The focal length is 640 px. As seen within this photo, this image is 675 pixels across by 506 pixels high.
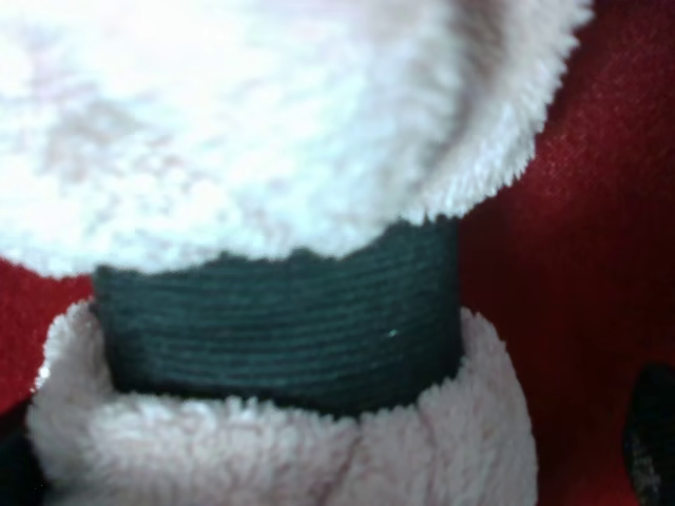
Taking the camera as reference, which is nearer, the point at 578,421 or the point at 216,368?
the point at 216,368

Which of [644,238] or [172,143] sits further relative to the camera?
[644,238]

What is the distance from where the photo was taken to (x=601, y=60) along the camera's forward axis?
0.128m

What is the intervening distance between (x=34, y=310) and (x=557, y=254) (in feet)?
0.393

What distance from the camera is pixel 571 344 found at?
13.8cm

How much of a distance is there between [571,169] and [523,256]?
0.020m

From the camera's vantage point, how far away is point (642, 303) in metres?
0.135

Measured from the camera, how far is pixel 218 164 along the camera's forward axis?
7.2 cm

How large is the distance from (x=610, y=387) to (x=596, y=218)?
1.45 inches

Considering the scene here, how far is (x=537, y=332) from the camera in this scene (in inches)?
5.46

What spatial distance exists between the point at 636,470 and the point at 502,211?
5.4 cm

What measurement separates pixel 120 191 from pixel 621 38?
0.338ft

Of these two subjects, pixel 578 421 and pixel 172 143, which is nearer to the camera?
pixel 172 143

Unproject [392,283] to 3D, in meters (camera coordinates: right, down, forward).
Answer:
(0.007, 0.004, 0.081)

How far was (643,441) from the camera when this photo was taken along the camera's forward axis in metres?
0.107

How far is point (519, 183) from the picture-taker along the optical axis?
134mm

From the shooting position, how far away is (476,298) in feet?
0.456

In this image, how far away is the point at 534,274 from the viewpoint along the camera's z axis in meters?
0.137

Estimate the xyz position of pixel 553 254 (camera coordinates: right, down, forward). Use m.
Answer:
(0.045, 0.001, 0.135)

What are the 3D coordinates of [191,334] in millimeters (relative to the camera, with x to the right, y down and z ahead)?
(-18, 11, 80)

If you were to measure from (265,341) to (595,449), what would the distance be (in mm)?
96
